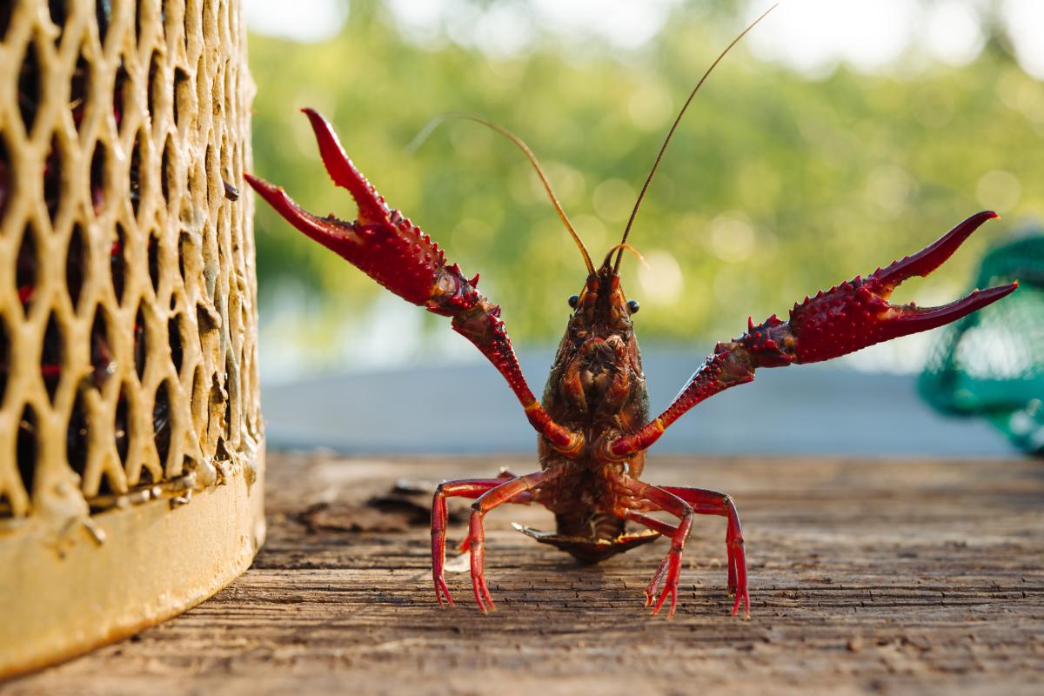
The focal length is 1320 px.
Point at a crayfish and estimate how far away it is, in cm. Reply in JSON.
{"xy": [606, 373], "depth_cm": 32.2}
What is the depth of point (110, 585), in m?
0.257
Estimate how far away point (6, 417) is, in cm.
23.8
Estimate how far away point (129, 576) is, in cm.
26.1
